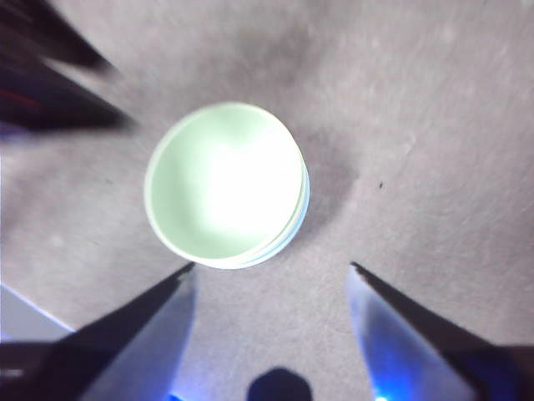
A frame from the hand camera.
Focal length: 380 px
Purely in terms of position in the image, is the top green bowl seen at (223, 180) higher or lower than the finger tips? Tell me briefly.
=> In the image, the top green bowl seen at (223, 180) appears higher than the finger tips.
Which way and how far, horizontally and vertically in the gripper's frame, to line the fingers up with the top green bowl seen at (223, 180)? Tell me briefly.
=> The gripper should go 5.0 cm left and 4.7 cm down.
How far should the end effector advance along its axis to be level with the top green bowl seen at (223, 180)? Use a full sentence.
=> Ignoring sideways offset, the top green bowl is ahead of the fingertips along the tool axis by 24.5 cm.
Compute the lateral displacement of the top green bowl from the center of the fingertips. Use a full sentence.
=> The horizontal offset in the image from the tool tip to the top green bowl is 5.0 cm left.
